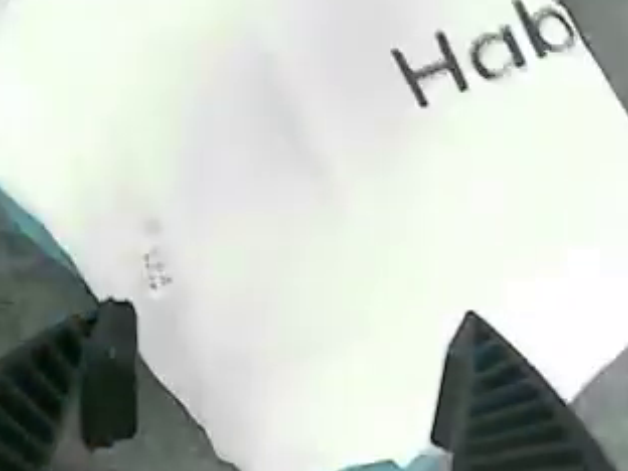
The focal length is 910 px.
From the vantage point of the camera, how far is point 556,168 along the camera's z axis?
256mm

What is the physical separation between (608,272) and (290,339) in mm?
92

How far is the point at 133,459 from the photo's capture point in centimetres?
29.4

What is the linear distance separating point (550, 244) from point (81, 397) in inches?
6.69

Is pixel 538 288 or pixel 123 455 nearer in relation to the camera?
pixel 538 288

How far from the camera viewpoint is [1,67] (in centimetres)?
20.6

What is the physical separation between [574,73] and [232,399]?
0.129 meters

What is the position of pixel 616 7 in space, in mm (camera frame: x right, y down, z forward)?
(113, -87, 356)

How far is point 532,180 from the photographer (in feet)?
0.835

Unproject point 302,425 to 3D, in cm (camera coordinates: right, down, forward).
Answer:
(-0.3, 4.6, 22.7)

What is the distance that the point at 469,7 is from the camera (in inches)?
9.98

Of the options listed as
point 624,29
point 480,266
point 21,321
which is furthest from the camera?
point 624,29

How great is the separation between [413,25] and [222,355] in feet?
0.341

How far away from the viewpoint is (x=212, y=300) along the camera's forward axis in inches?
8.50

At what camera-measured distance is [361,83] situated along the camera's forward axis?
0.799ft

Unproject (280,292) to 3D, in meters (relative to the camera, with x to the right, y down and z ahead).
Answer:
(-0.008, 0.014, 0.223)

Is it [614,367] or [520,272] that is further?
[614,367]

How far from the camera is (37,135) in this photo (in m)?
0.206

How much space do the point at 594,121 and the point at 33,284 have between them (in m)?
0.173

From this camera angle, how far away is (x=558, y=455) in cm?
10.4

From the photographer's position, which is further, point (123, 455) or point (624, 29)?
point (624, 29)

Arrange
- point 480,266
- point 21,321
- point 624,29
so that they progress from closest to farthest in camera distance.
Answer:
1. point 480,266
2. point 21,321
3. point 624,29
